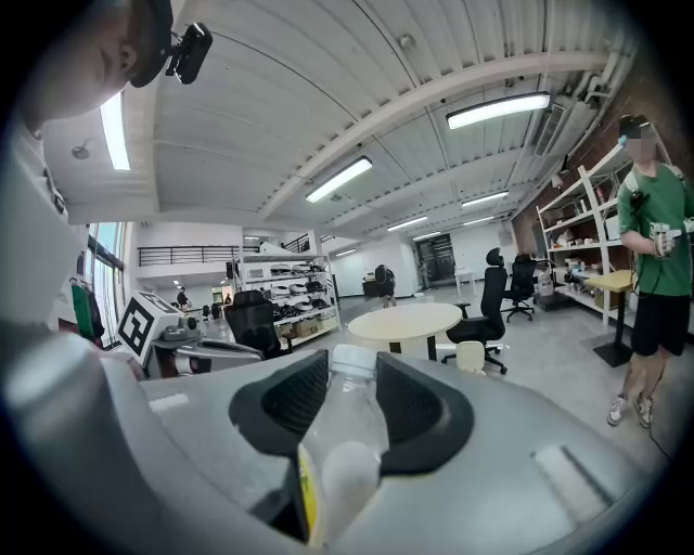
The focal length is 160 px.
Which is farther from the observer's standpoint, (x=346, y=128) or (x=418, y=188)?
(x=418, y=188)

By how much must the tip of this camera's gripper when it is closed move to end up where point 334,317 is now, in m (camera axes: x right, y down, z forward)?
(-0.378, 0.862, 3.308)

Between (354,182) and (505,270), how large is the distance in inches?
97.70

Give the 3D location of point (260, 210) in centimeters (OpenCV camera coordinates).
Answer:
(-174.9, -121.1, 277.3)

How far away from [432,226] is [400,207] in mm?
1689

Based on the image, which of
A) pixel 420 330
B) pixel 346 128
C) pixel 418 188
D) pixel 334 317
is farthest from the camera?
pixel 334 317

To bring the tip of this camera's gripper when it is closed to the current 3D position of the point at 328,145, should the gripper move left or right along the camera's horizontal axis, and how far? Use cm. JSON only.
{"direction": "left", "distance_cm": 27.9}

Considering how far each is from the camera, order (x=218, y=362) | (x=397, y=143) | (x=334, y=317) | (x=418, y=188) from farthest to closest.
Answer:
1. (x=334, y=317)
2. (x=418, y=188)
3. (x=397, y=143)
4. (x=218, y=362)

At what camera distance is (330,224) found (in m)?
4.131

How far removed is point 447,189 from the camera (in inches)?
122.74

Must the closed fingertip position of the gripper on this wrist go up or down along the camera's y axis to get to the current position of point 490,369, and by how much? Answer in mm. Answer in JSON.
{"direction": "down", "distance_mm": 839}

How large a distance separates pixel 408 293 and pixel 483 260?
2729 mm

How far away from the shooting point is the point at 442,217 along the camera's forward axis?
14.931ft

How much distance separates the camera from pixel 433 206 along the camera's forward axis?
4076mm

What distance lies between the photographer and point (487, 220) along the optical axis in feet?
13.944

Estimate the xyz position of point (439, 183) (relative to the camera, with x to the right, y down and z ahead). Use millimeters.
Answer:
(1582, -1648, 2556)

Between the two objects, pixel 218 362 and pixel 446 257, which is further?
pixel 446 257

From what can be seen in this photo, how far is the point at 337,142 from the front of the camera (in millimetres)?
1529

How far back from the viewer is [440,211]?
425.7cm

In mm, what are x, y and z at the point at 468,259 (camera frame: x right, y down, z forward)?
(3808, -480, 4706)

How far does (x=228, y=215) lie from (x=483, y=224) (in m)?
6.703

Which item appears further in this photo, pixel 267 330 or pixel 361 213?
pixel 361 213

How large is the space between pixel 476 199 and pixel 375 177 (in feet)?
8.034

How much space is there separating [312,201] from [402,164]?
151.2 centimetres

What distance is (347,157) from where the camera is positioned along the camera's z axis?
192.8 cm

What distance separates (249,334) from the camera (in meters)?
1.369

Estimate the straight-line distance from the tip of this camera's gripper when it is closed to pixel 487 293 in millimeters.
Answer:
1821
